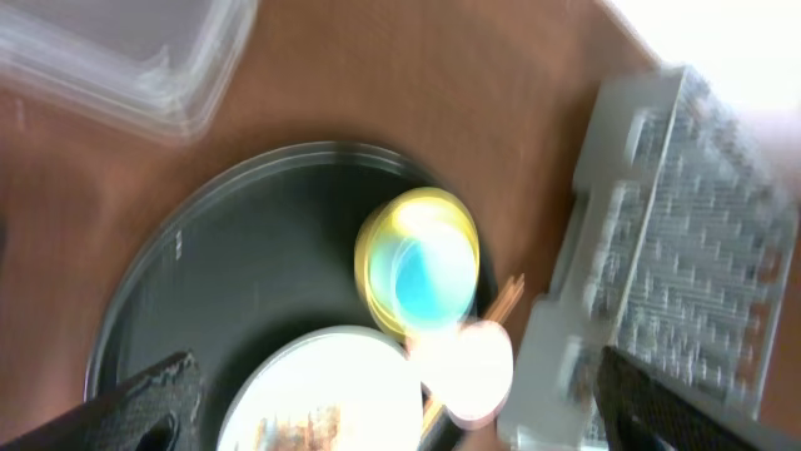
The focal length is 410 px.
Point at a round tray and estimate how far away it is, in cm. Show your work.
Position in the image: (238, 282)
Edges: (192, 196), (296, 337)
Apparent size = sqrt((296 - 192)^2 + (337 - 196)^2) = 175 px
Physical size ≈ 13.5 cm
Depth = focal length * physical size / apparent size = 410 * 13.5 / 175 = 31.6 cm
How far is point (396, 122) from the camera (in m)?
0.372
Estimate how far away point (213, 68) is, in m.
0.284
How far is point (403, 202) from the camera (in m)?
0.359
